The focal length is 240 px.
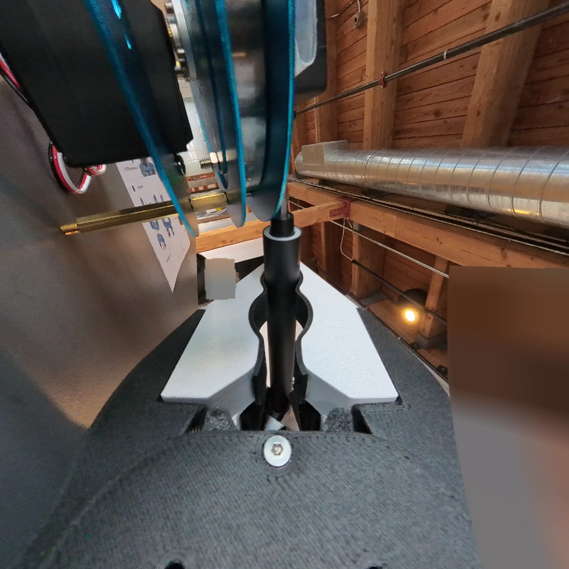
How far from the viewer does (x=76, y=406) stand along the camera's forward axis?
0.073 m

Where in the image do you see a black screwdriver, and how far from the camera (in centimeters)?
(281,246), 9.9 centimeters

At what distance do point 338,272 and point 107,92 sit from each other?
4.989 metres

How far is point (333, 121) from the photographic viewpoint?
359.9 centimetres

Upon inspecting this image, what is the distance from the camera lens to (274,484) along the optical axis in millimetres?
45

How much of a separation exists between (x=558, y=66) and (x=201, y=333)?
2551 mm

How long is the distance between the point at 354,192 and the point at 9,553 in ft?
11.388

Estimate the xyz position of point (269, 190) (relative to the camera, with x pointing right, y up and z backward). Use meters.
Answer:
(-0.005, 0.031, -0.080)

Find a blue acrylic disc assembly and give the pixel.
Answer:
(229, 92)

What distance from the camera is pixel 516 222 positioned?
1.662 m

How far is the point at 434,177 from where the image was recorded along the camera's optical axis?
5.379 ft

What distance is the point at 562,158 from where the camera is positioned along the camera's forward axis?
1.092 metres

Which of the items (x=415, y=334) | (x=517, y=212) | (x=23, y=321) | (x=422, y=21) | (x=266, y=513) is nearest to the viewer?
(x=266, y=513)

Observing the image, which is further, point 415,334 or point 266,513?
point 415,334

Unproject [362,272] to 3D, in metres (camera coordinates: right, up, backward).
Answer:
(1.131, 0.170, -3.457)

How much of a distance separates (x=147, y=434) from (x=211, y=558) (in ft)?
0.096

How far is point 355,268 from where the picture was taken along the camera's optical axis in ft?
11.253

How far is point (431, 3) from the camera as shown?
198.8 cm

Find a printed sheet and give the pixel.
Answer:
[160, 222]

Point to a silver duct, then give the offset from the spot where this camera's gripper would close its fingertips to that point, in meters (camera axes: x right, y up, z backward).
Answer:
(431,178), offset (1.026, 0.727, -1.517)

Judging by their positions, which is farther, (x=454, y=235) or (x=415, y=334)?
(x=415, y=334)
